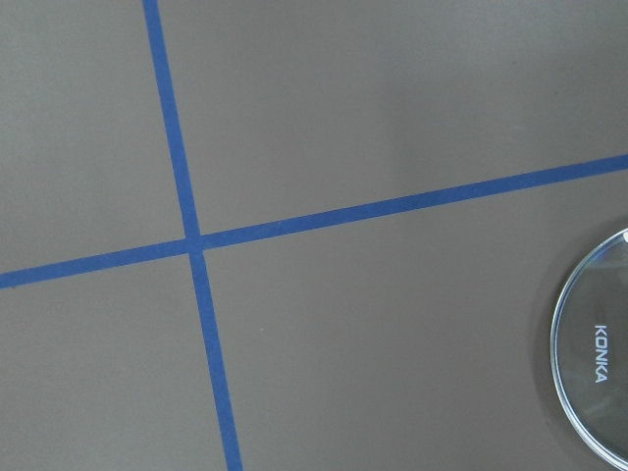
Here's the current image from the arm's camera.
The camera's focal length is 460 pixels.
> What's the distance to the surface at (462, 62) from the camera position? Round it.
about 31 cm
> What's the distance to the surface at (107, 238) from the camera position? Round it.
about 31 cm
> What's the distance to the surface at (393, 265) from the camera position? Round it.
about 31 cm
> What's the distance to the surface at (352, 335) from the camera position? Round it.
about 31 cm
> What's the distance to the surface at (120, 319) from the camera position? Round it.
about 30 cm
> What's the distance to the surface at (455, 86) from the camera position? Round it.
about 31 cm
